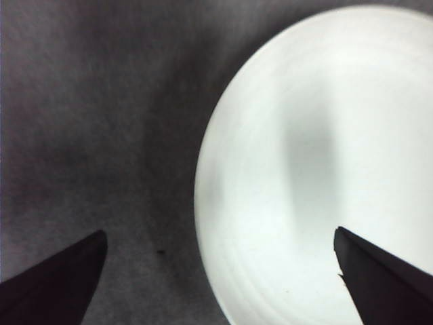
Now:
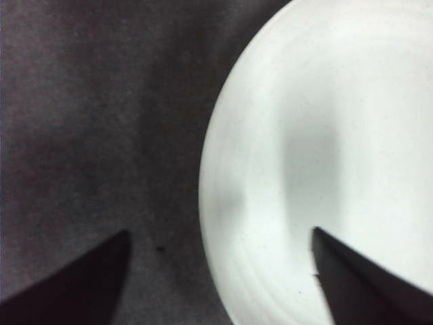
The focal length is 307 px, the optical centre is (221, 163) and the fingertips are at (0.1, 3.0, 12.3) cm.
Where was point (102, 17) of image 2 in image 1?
[112, 54]
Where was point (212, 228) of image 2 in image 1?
[206, 229]
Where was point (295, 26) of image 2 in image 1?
[287, 53]
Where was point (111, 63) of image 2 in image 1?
[119, 91]
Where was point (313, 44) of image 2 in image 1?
[304, 68]
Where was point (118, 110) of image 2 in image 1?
[124, 130]
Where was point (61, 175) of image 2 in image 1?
[73, 186]
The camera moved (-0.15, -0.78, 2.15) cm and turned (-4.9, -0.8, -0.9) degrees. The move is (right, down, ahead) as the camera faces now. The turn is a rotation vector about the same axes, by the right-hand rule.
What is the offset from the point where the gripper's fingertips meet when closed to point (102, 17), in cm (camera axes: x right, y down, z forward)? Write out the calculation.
Match in image 1: (112, 54)
Lens distortion: small
Corrected for the turn = (112, 54) rotated by (4.9, 0.8, 0.9) degrees = (115, 22)
Disparity in x = 115 - 102 = 13 px
Pixels from centre = 115 - 221 = -106 px
Depth = (focal length · move right - pixels from centre · move ahead) / disparity = (307 · (-0.15) - (-106) · 2.15) / 13 = (-46.05 - (-227.9)) / 13 = 181.85 / 13 = 14.0 cm
Right of the camera = (x - centre x) · depth / focal length = (102 - 221) · 14.0 / 307 = -5.4 cm
Down from the camera = (y - centre y) · depth / focal length = (17 - 163) · 14.0 / 307 = -6.7 cm
Offset = (right, down, depth) - fingertips = (-5.4, -6.7, 14.0) - (0.1, 3.0, 12.3) = (-5.5, -9.7, 1.7) cm
If I closed now, would that point be between the fingertips? no
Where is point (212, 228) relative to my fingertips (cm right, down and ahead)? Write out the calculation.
Match in image 1: (206, 229)
Lens distortion: small
Corrected for the turn = (206, 229) rotated by (4.9, 0.8, 0.9) degrees = (210, 202)
Disparity in y = 202 - 228 = -26 px
Pixels from centre = 202 - 163 = 39 px
Depth = (focal length · move down - pixels from centre · move ahead) / disparity = (307 · (-0.78) - 39 · 2.15) / (-26) = (-239.46 - 83.85) / (-26) = -323.31 / (-26) = 12.4 cm
Right of the camera = (x - centre x) · depth / focal length = (212 - 221) · 12.4 / 307 = -0.4 cm
Down from the camera = (y - centre y) · depth / focal length = (228 - 163) · 12.4 / 307 = 2.6 cm
Offset = (right, down, depth) - fingertips = (-0.4, 2.6, 12.4) - (0.1, 3.0, 12.3) = (-0.5, -0.4, 0.1) cm
If I closed now, would that point be between the fingertips? yes
